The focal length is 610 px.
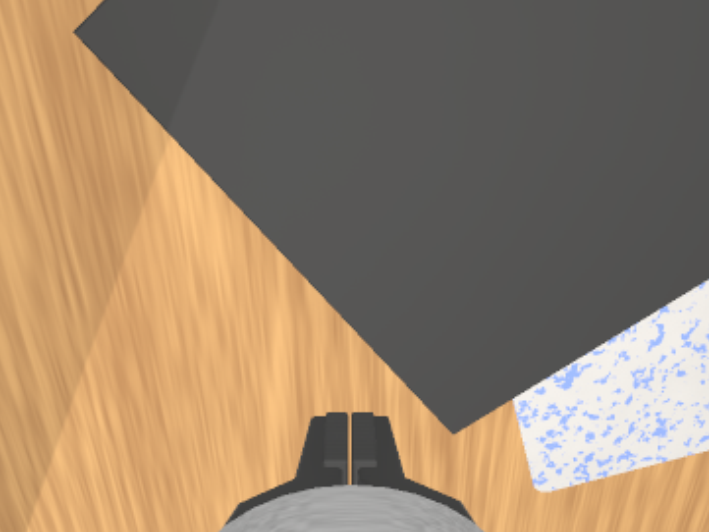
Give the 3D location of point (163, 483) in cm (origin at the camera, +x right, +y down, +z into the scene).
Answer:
(-10.1, 11.7, 31.9)

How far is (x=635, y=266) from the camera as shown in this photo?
21.8 centimetres

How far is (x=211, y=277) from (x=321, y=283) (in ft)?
0.24

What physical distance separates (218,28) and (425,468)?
241 mm

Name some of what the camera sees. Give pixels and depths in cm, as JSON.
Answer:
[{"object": "box", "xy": [495, 77], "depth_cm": 18.8}]

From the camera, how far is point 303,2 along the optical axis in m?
0.18

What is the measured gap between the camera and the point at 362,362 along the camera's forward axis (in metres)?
0.29

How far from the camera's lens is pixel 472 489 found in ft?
1.08

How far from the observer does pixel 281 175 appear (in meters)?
0.20

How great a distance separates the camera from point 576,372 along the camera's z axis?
11.74 inches

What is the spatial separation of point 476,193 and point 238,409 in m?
0.17

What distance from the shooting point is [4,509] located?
322 millimetres

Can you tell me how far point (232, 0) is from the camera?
0.18m

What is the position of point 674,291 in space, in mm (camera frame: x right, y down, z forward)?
(119, 10, 223)
